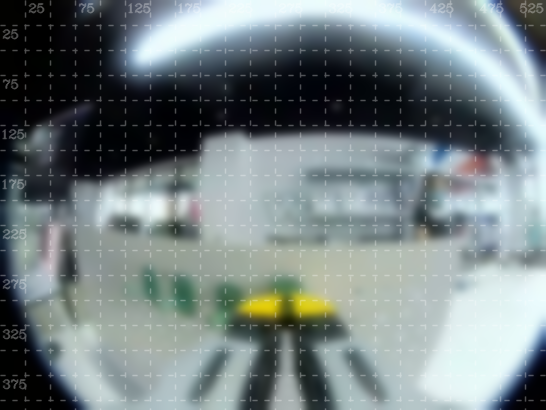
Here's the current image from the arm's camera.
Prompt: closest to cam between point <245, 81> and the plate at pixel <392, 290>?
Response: Pretty sure it's the plate at pixel <392, 290>.

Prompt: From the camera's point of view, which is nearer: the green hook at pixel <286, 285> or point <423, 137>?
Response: The green hook at pixel <286, 285> is nearer.

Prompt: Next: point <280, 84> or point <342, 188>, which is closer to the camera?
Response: Point <280, 84>.

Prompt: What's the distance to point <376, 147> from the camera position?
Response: Depth: 2.54 metres.

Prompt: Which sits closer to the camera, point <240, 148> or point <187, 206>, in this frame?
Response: Looks like point <240, 148>.

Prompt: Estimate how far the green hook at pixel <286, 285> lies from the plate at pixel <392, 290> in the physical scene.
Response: Just about 0.09 metres.

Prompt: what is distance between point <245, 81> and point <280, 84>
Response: It's about 0.42 metres.

